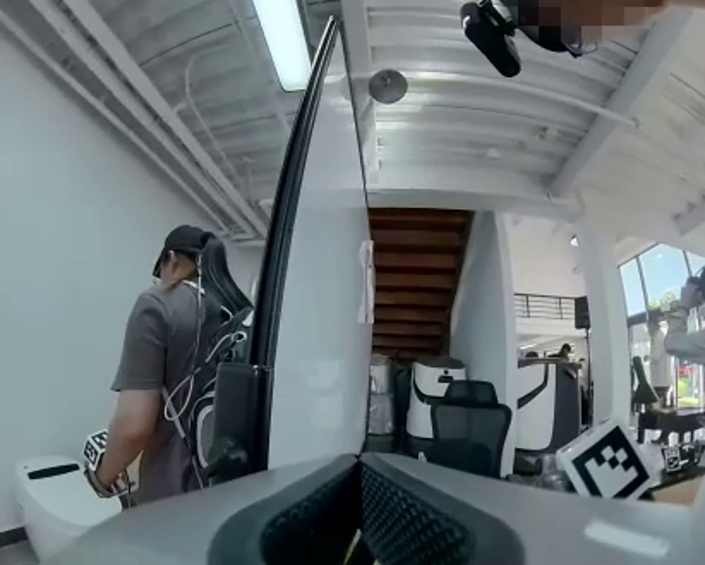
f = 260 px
<question>Out of point (379,213) and the whiteboard at (316,340), which one is the farther away?
[1] the whiteboard at (316,340)
[2] point (379,213)</question>
<answer>[2] point (379,213)</answer>
<question>Out of point (433,234) and point (553,385), which one is the farther away?
[1] point (433,234)
[2] point (553,385)</question>
<answer>[1] point (433,234)</answer>
<question>Out of point (498,246) and point (410,215), which one is the farther away?
[1] point (498,246)
[2] point (410,215)</question>
<answer>[2] point (410,215)</answer>
<question>Out of point (410,376) and point (551,184), which one is the farther away?
[1] point (551,184)
[2] point (410,376)</question>
<answer>[2] point (410,376)</answer>
<question>Estimate how far the whiteboard at (316,340) lies from point (551,184) in the physical scene.
[1] 1.02 meters
[2] 1.65 meters
[3] 4.37 meters
[4] 2.69 meters</question>
<answer>[4] 2.69 meters</answer>
